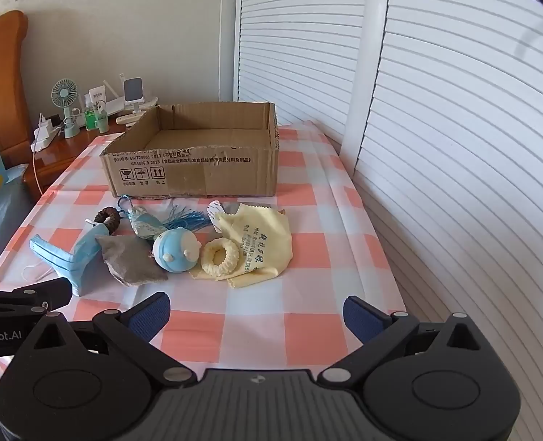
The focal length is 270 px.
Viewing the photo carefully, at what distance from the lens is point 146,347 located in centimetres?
6.2

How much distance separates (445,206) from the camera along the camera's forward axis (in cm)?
34.2

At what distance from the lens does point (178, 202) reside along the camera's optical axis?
0.375m

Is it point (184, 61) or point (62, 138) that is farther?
point (184, 61)

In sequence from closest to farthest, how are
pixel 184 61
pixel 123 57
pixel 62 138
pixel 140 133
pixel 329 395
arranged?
pixel 329 395, pixel 140 133, pixel 62 138, pixel 123 57, pixel 184 61

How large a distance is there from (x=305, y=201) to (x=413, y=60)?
28.3 cm

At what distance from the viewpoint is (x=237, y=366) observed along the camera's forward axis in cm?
20.3

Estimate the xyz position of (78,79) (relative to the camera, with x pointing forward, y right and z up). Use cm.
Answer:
(75.6, -75.1, 57.8)

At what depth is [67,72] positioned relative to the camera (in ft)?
2.334

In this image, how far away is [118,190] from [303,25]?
1.939ft

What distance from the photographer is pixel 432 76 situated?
0.296 m

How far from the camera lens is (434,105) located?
1.018 feet

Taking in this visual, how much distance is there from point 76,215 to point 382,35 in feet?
1.870

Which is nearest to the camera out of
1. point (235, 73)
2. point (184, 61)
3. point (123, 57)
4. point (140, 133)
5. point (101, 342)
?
point (101, 342)

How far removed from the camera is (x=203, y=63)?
3.216 ft

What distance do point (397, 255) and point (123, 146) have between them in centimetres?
51.5

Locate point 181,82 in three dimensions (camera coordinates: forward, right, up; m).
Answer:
(0.996, -0.371, 0.591)

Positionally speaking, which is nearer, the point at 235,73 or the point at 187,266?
the point at 187,266

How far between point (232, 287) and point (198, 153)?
6.98 inches

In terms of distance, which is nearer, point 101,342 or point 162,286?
point 101,342

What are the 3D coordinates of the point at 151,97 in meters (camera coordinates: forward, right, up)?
(0.916, -0.468, 0.497)

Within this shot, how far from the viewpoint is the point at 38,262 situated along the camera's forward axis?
0.263m

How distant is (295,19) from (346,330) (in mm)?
734
